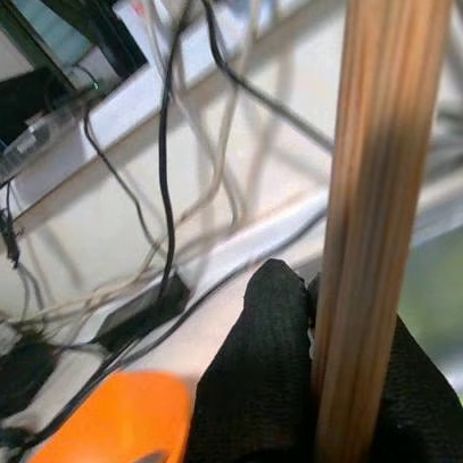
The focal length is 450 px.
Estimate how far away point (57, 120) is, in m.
0.451
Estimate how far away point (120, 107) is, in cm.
45.1
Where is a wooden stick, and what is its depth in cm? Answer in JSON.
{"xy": [398, 19], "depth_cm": 4.9}
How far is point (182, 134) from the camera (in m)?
0.488
